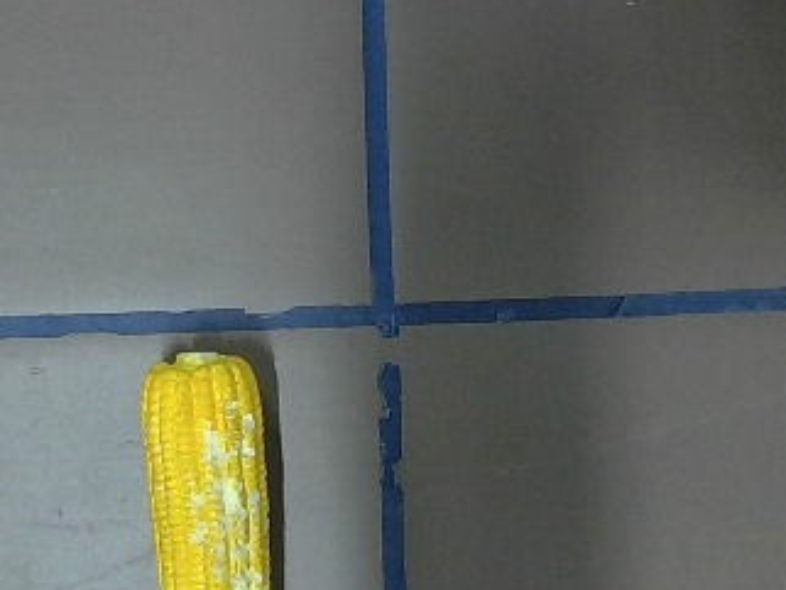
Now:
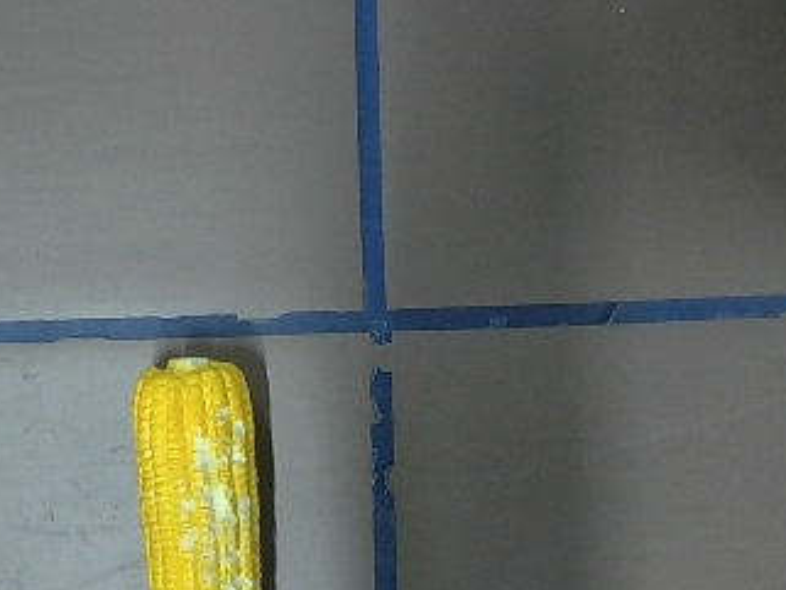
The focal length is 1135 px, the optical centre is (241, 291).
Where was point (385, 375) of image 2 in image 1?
[393, 369]
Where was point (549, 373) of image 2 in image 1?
[558, 367]
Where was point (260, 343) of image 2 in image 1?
[268, 338]
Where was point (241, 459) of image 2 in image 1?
[250, 452]
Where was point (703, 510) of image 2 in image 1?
[713, 504]
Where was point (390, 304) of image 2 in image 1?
[398, 298]
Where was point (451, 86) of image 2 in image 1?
[459, 80]
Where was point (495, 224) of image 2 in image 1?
[503, 217]
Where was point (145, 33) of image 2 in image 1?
[152, 27]
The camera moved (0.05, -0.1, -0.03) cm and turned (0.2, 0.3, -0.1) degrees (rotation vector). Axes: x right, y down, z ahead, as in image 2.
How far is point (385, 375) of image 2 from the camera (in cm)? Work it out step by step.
In image 1: (393, 369)
Lens distortion: small
Without the rotation = (393, 369) rotated by (-0.2, -0.3, 0.1) degrees = (387, 373)
Disparity in x = 387 - 385 = 2 px, too small to triangulate
Depth: about 51.1 cm
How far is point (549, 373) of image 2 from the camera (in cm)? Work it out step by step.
In image 1: (558, 367)
Lens distortion: small
Without the rotation = (558, 367) rotated by (-0.2, -0.3, 0.1) degrees = (552, 371)
Disparity in x = 552 - 549 = 3 px, too small to triangulate
Depth: about 50.8 cm
